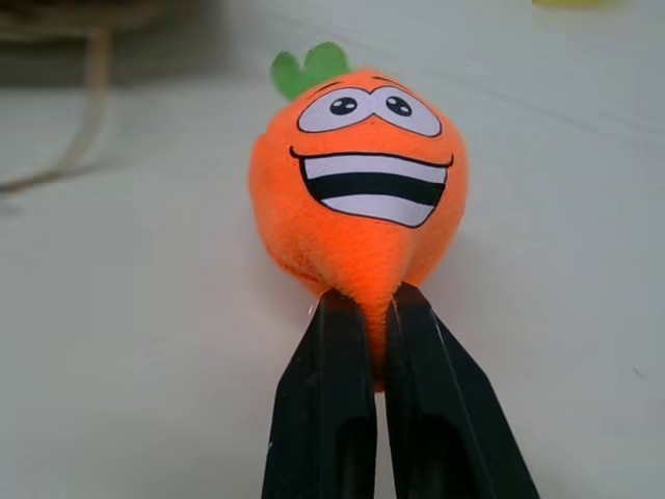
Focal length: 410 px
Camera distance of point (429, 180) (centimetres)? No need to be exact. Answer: Around 10 centimetres.
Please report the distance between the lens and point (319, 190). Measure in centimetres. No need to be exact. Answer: Roughly 10 centimetres.
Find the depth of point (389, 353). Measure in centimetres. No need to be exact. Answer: I'd say 8 centimetres.
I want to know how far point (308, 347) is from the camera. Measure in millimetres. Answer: Point (308, 347) sits about 75 millimetres away.
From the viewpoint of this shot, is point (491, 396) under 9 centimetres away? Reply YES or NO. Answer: YES
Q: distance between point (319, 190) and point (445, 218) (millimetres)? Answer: I get 35 millimetres.
